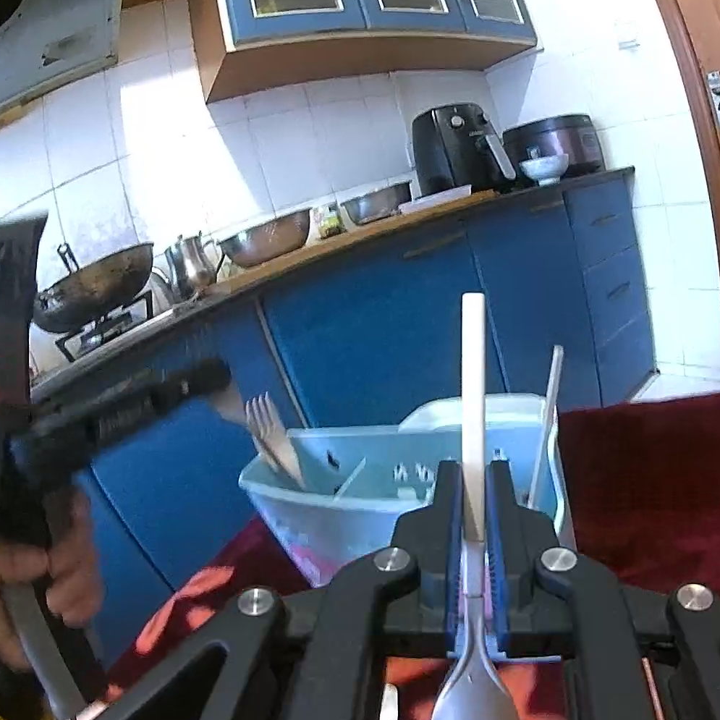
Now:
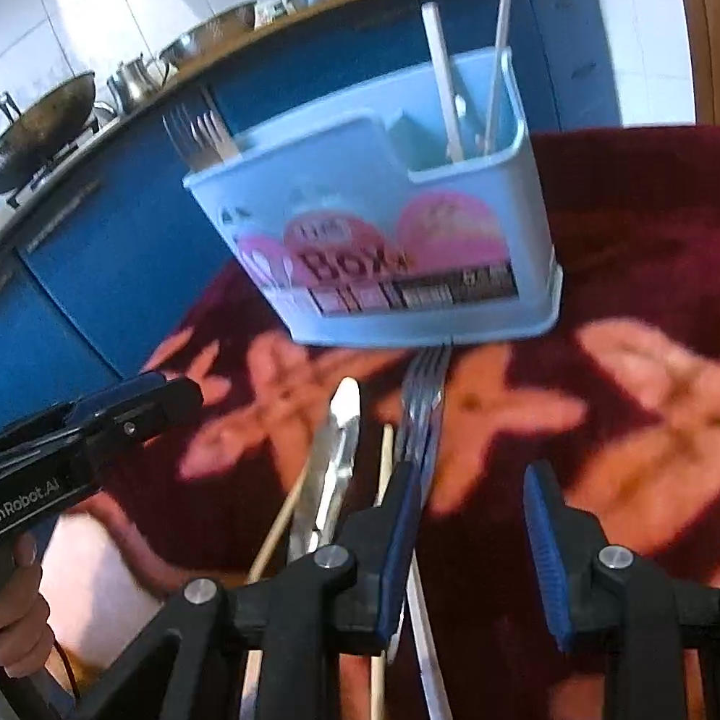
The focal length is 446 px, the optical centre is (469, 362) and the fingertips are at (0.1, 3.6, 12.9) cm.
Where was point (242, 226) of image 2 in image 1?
[295, 536]
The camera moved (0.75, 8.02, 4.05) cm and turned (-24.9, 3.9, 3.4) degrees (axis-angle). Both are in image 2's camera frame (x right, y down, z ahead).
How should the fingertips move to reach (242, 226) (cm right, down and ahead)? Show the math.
Match in image 1: (295, 536)
Lens distortion: too large to triangulate
Depth by eye ≈ 22.0 cm
Right of the camera ≈ -12.9 cm
Down from the camera ≈ -7.7 cm
From the fingertips = (right, down, depth) - fingertips = (-12.9, -7.7, 22.0) - (0.1, 3.6, 12.9) = (-13.0, -11.3, 9.1) cm
Is that point where the fingertips would close? no
